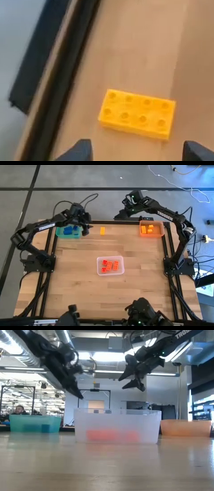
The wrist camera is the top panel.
Prompt: Planning a pinch grasp: is the yellow block at (136,113) narrower than the 18 mm finger gap? Write 1 for yes and 0 for no.
Response: 0

Prompt: What size is the yellow block at (136,113) along its longest edge in mm? No need to be exact. Just the number.
Response: 65

Prompt: How far back from the lens is the yellow block at (136,113) in mm? No need to be exact. Just the number.
Response: 261

